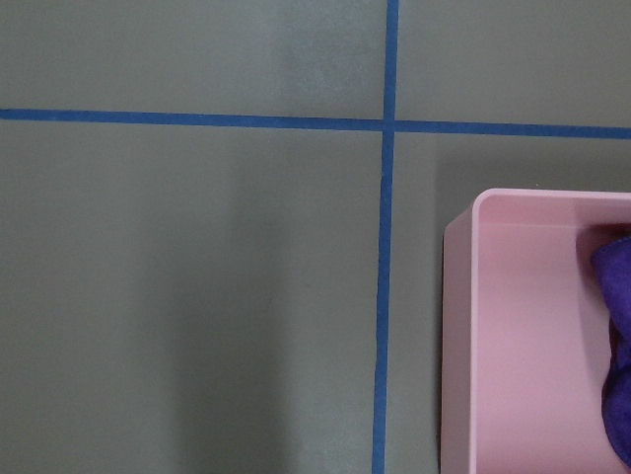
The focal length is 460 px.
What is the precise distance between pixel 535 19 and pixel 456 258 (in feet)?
0.768

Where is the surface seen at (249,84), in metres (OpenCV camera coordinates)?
(-0.058, -0.132, 0.397)

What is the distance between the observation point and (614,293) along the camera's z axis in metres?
0.331

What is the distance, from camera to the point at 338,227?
1.273 feet

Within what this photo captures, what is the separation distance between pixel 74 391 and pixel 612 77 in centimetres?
53.1

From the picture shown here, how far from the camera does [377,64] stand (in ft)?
1.302

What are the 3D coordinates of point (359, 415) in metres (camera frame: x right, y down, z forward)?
(0.035, 0.148, 0.377)

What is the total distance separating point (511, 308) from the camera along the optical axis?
1.238 ft

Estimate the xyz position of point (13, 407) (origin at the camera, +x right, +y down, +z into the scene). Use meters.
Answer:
(-0.255, 0.144, 0.381)

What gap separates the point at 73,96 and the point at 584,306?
47.2 centimetres

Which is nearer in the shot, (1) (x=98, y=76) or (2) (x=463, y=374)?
(2) (x=463, y=374)

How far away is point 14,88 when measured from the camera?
401 millimetres

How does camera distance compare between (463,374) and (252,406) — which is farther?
(252,406)

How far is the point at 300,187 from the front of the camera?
391mm

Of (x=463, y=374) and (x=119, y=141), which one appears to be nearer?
(x=463, y=374)

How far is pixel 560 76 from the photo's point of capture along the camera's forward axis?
39.4 cm

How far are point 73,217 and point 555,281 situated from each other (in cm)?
41.1

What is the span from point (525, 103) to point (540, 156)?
0.158 ft

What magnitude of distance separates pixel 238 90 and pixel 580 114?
29.6cm

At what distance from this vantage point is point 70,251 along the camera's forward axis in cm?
39.0

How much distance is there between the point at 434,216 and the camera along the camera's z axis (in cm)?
38.7
